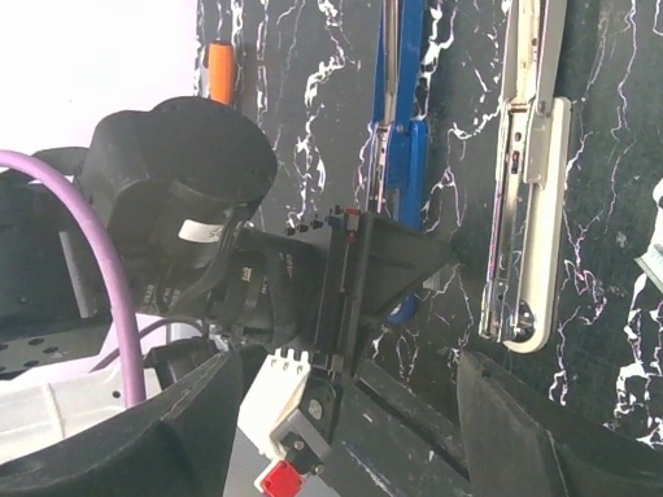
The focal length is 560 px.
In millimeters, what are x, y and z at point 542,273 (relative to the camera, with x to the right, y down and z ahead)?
(125, 15, 326)

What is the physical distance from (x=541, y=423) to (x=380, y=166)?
13.77 inches

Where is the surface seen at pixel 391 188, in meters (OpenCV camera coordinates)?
(0.045, -0.044, 0.422)

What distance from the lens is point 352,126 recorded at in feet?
1.534

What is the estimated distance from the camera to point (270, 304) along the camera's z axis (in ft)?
0.988

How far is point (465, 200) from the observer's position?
1.243 feet

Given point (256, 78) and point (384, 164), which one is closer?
point (384, 164)

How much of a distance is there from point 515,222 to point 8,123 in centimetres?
58.6

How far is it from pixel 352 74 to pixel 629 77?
0.229 meters

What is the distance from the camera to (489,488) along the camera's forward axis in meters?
0.107

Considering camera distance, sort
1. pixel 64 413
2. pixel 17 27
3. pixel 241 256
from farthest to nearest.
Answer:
pixel 17 27, pixel 64 413, pixel 241 256

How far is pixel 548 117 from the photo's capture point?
1.011 ft

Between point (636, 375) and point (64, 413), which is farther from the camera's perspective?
point (64, 413)

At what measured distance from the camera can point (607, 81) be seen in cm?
29.4

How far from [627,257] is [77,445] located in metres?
0.288

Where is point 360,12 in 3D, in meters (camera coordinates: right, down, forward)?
(0.023, -0.183, 0.446)

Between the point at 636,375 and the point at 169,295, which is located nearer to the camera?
the point at 169,295

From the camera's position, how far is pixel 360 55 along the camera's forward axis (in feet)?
1.480

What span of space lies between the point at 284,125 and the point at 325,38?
96 mm

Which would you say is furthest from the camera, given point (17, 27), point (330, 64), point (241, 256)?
point (17, 27)

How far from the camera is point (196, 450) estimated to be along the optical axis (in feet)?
0.354

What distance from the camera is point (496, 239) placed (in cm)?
32.6

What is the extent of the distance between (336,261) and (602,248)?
0.147 meters
